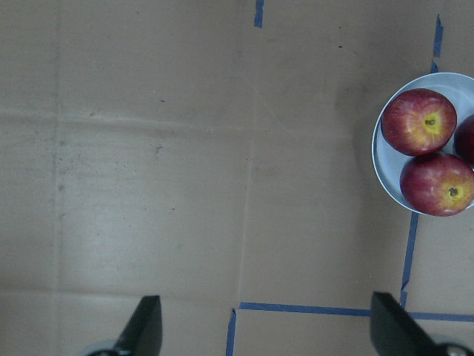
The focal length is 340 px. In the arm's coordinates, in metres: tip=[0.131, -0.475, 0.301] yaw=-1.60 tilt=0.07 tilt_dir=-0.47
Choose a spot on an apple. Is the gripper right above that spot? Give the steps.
Apple: pixel (418, 120)
Going straight down, the gripper lands at: (241, 210)
Offset right in the image ≈ 0.200 m
Offset up in the image ≈ 0.107 m
Image right, in the arm's axes = (cos(yaw), sin(yaw)) = (cos(-1.60), sin(-1.60)) = (-0.029, -1.000)
Image up, in the arm's axes = (-sin(yaw), cos(yaw)) = (1.000, -0.029)
Move = offset right * image right + offset up * image up = 0.200 * (-0.029, -1.000) + 0.107 * (1.000, -0.029) = (0.101, -0.203) m
Target = tip + move = (0.131, -0.475) + (0.101, -0.203) = (0.232, -0.678) m
Length of the move = sqrt(0.101^2 + (-0.203)^2) = 0.227 m
Lined up (within 0.02 m)? 0.227 >= 0.02, so no
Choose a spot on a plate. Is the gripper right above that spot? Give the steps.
Plate: pixel (455, 85)
Going straight down, the gripper lands at: (241, 210)
Offset right in the image ≈ 0.281 m
Offset up in the image ≈ 0.158 m
Image right, in the arm's axes = (cos(yaw), sin(yaw)) = (cos(-1.60), sin(-1.60)) = (-0.029, -1.000)
Image up, in the arm's axes = (-sin(yaw), cos(yaw)) = (1.000, -0.029)
Move = offset right * image right + offset up * image up = 0.281 * (-0.029, -1.000) + 0.158 * (1.000, -0.029) = (0.150, -0.286) m
Target = tip + move = (0.131, -0.475) + (0.150, -0.286) = (0.281, -0.761) m
Length of the move = sqrt(0.150^2 + (-0.286)^2) = 0.323 m
Lined up (within 0.02 m)? 0.323 >= 0.02, so no
